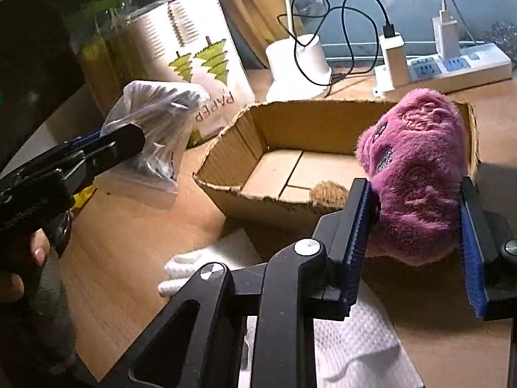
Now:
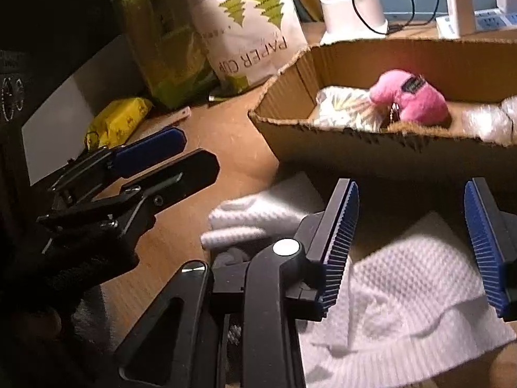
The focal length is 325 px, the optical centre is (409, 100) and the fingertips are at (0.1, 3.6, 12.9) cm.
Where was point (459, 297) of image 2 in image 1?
[364, 350]
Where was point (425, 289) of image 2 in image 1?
[336, 340]
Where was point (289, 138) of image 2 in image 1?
[227, 200]
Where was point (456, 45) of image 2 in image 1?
[379, 106]
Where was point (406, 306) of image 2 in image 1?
[324, 353]
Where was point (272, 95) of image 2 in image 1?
[214, 156]
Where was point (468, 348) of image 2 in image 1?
out of view
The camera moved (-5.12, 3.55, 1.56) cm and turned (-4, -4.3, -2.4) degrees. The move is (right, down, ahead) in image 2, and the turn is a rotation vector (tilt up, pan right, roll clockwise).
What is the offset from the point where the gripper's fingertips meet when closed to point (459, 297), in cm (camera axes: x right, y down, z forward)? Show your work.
Same point in image 1: (364, 350)
Lens distortion: too large to triangulate
Estimated depth ≈ 15.8 cm
Right of the camera ≈ 2.9 cm
Down from the camera ≈ 11.1 cm
Offset = (right, down, depth) - fingertips = (2.9, 11.1, 15.8) - (0.1, 3.6, 12.9) = (2.8, 7.5, 2.9) cm
Between the fingers? no
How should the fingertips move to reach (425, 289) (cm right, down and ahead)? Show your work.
Same point in image 1: (336, 340)
Lens distortion: too large to triangulate
Estimated depth ≈ 16.8 cm
Right of the camera ≈ 0.9 cm
Down from the camera ≈ 11.1 cm
Offset = (right, down, depth) - fingertips = (0.9, 11.1, 16.8) - (0.1, 3.6, 12.9) = (0.8, 7.5, 3.9) cm
Between the fingers? no
